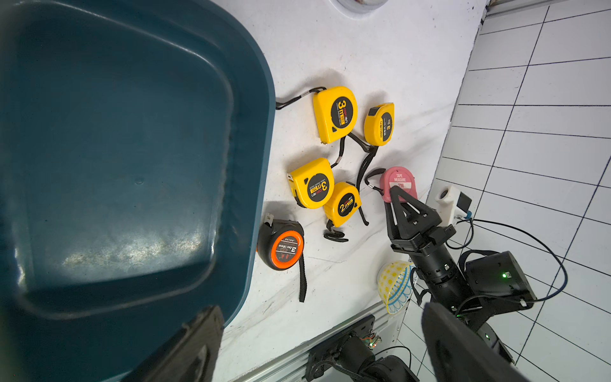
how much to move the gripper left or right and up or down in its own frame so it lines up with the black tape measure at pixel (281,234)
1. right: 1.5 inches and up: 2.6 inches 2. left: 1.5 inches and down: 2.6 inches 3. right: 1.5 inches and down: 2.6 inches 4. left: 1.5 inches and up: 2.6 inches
2. left: 1.5 inches and down: 2.6 inches

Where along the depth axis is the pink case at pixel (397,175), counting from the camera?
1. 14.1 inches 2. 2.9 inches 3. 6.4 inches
1. 14.1 inches

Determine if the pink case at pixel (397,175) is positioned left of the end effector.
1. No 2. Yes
1. No

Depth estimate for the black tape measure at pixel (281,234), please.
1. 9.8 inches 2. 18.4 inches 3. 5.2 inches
1. 9.8 inches

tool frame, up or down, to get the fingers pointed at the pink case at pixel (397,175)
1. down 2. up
1. down

